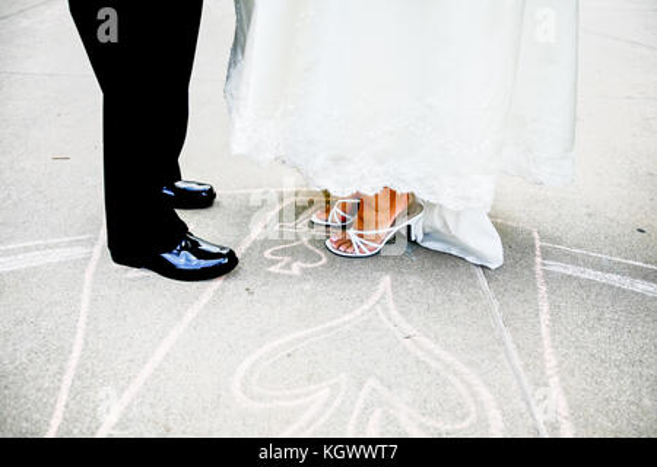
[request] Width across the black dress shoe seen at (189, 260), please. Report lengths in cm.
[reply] 10.2
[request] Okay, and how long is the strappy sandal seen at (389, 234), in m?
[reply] 0.236
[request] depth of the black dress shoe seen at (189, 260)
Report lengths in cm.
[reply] 157.5
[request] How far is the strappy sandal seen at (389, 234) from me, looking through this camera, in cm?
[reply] 172.4
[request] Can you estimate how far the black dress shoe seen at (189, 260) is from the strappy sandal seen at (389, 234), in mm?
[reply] 475
